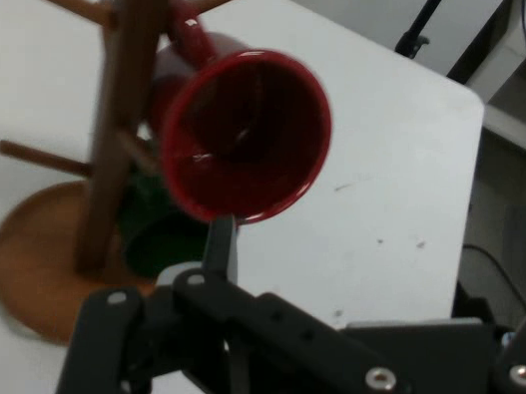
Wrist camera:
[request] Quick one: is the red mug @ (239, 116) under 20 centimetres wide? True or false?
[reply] True
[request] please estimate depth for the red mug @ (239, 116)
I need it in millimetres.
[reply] 369 millimetres
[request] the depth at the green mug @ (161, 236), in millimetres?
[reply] 434 millimetres
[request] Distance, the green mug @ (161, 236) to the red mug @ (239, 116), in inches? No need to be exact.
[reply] 5 inches
